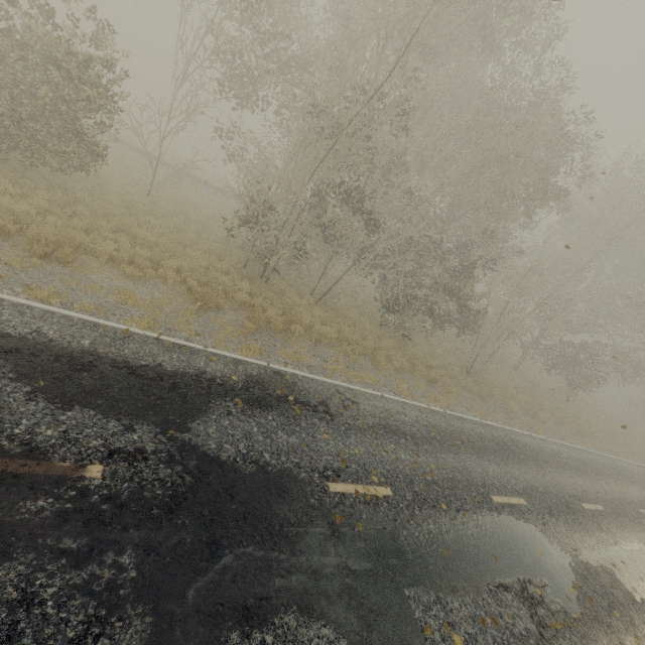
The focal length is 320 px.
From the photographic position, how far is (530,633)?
523cm

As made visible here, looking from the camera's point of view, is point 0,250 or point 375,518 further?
point 0,250

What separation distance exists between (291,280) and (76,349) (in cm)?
1104

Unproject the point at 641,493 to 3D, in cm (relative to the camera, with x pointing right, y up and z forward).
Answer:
(1470, -787, 1487)

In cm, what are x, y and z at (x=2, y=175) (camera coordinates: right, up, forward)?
(-1046, 480, 1055)

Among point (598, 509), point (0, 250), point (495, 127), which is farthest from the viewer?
point (495, 127)

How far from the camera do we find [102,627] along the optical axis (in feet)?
9.59

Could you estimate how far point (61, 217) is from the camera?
32.9 ft

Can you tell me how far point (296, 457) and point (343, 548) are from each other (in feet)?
5.38

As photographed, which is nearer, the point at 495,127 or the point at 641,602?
the point at 641,602

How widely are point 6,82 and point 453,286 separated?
1770cm

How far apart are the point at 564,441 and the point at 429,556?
623 inches

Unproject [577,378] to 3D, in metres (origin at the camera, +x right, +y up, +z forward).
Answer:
(17.04, -3.73, 21.52)

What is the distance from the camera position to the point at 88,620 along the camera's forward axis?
2.91 meters

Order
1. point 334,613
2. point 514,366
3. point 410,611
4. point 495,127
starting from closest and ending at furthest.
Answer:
point 334,613 → point 410,611 → point 495,127 → point 514,366

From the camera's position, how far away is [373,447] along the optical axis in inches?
291

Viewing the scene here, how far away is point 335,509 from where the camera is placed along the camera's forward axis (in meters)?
5.34

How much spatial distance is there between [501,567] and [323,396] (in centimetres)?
489

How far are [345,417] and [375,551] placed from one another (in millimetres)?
3181

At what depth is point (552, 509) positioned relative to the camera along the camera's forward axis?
30.0ft

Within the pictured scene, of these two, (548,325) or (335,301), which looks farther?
(548,325)

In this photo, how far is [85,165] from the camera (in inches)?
452
